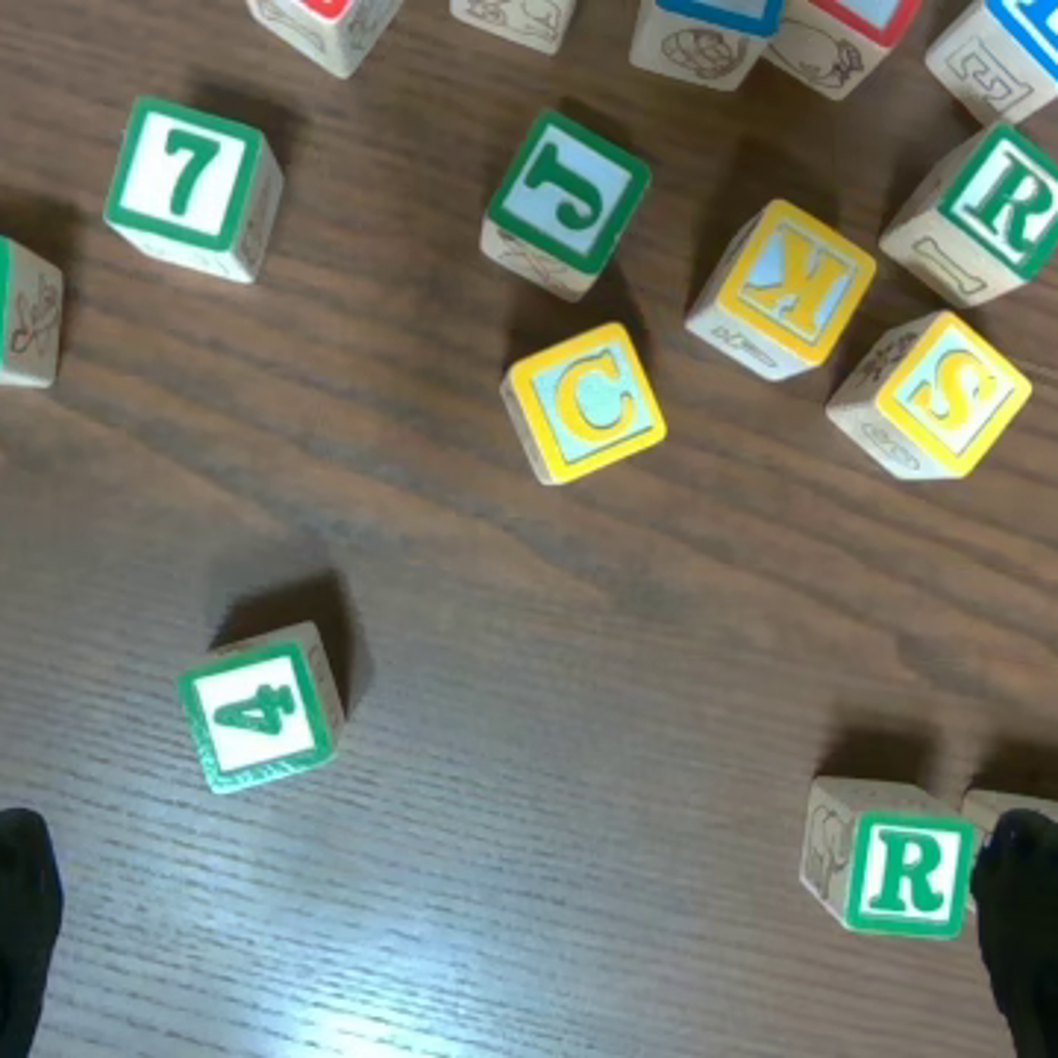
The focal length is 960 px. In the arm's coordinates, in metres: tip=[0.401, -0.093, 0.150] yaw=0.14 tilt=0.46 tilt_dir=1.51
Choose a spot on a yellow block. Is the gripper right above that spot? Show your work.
Yellow block: at (577, 392)
Where the gripper would land: (446, 655)
Error right in the image ≈ 0.028 m
Error up in the image ≈ 0.066 m
Image right, in the arm's axes = (cos(yaw), sin(yaw)) = (cos(0.14), sin(0.14)) = (0.990, 0.140)
Image up, in the arm's axes = (-sin(yaw), cos(yaw)) = (-0.140, 0.990)
Move = error right · image right + error up · image up = 0.028 · (0.990, 0.140) + 0.066 · (-0.140, 0.990) = (0.018, 0.069) m
New position = tip + move = (0.401, -0.093) + (0.018, 0.069) = (0.419, -0.024) m
Distance to move = √(0.018² + 0.069²) = 0.071 m
Lined up (within 0.02 m)? 0.071 ≥ 0.02, so no
